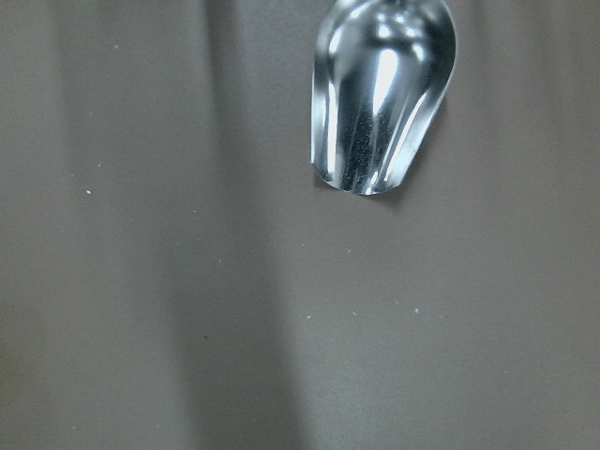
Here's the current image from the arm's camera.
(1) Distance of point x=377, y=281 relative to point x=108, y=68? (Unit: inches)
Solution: 10.7
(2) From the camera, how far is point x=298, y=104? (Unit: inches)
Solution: 13.3
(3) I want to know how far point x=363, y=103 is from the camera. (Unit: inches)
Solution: 12.4
